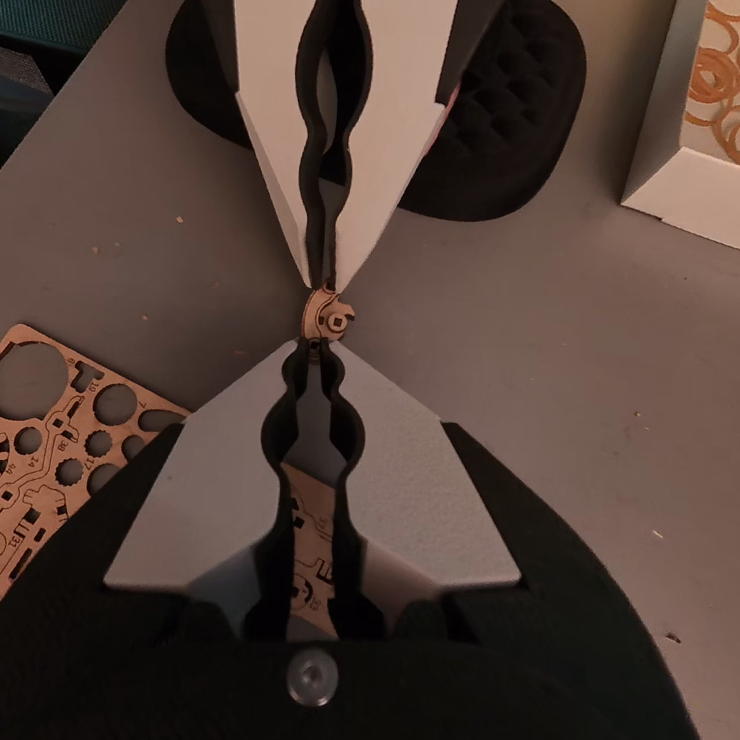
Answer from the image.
| farther from viewpoint the surface at (x=239, y=21) vs the surface at (x=267, y=278) | The surface at (x=267, y=278) |
| which farther the surface at (x=382, y=221) vs the surface at (x=468, y=485) | The surface at (x=382, y=221) |
| the surface at (x=718, y=205) distance from lens | 19cm |
| the surface at (x=389, y=534) camera depth | 7cm |
| camera range to the surface at (x=110, y=563) | 6cm |
